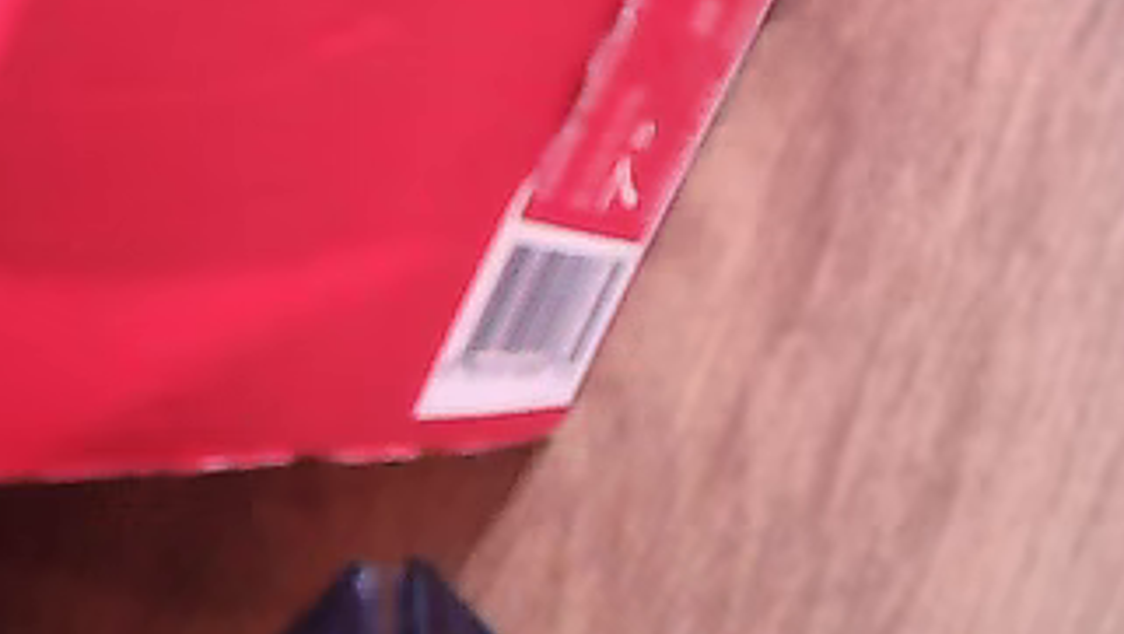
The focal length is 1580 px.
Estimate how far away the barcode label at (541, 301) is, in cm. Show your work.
True size ~ 1.8 cm
Endpoints: (490, 410), (574, 233)
Size in the image = sqrt((574 - 490)**2 + (410 - 233)**2) = 196 px
Distance from the camera = focal length * true size / size in the image = 1580 * 1.8 / 196 = 14.5 cm
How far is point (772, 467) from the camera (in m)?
0.167
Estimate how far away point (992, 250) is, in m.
0.158
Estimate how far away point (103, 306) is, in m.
0.090
